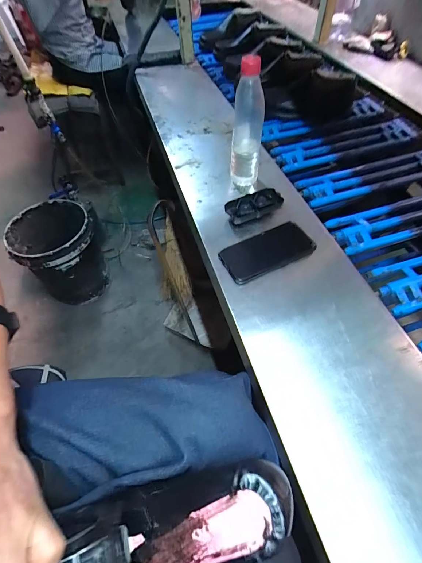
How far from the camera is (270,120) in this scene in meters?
0.88

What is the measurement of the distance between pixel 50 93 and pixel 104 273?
977mm

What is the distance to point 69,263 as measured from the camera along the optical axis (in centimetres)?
110.1

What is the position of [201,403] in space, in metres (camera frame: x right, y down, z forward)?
(-0.011, 0.139, 0.329)

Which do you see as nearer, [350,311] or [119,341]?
[350,311]

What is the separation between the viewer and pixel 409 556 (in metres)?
0.29

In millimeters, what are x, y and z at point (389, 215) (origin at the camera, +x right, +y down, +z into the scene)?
(396, -146, 642)

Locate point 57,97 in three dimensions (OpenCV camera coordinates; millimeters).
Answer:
(-772, -925, 1460)

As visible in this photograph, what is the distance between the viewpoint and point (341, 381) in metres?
0.39

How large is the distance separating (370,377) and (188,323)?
0.90 metres

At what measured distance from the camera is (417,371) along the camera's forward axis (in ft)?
1.29

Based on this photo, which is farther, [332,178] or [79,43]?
[79,43]

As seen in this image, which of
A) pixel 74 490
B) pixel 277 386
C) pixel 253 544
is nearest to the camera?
pixel 253 544

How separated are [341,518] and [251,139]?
0.63m

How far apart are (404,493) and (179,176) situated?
2.135 ft

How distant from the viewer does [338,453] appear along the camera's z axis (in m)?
0.35

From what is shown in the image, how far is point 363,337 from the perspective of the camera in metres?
0.43

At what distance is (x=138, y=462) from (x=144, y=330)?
954mm

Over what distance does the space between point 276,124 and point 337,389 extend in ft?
2.58

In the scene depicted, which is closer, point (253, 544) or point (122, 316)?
point (253, 544)

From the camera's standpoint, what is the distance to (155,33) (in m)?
1.05

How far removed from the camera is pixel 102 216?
5.397 ft

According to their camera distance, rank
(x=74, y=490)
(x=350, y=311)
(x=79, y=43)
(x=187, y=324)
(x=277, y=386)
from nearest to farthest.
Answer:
(x=74, y=490) < (x=277, y=386) < (x=350, y=311) < (x=187, y=324) < (x=79, y=43)
